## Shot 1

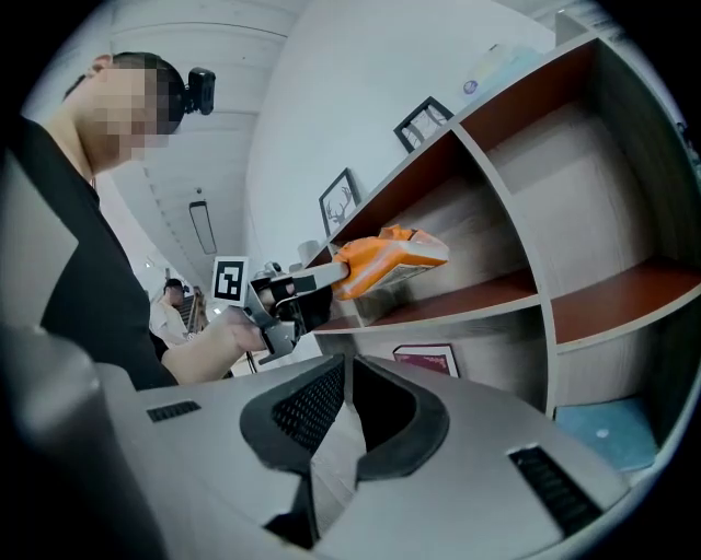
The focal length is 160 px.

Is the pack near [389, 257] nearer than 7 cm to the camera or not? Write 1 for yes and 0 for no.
0
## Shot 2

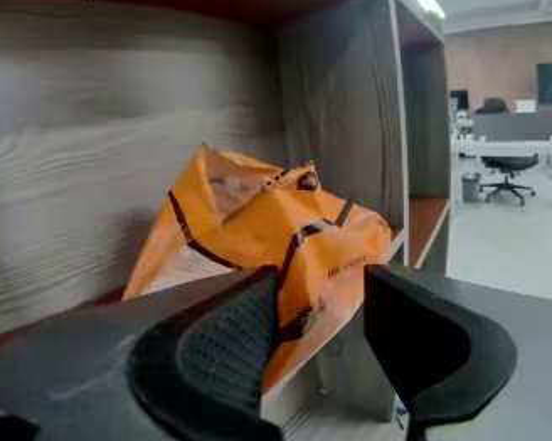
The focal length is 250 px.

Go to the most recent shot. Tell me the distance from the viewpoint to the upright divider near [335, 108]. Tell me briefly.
The upright divider near [335, 108] sits 20.9 cm from the camera.
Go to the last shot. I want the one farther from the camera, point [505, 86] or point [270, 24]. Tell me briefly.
Checking point [505, 86] against point [270, 24], the farther from the camera turns out to be point [505, 86].
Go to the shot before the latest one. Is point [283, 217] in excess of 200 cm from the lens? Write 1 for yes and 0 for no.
0
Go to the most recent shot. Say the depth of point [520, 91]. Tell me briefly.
Measured from the camera, point [520, 91] is 272.7 cm away.
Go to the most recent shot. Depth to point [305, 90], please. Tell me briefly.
Looking through the camera, point [305, 90] is about 22.4 cm away.
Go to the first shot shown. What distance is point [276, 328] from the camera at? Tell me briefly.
Point [276, 328] has a depth from the camera of 20.5 cm.
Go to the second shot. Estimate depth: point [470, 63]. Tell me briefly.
The distance from the camera to point [470, 63] is 306.2 cm.
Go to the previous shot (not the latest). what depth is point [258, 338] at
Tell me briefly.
Point [258, 338] sits 20.4 cm from the camera.
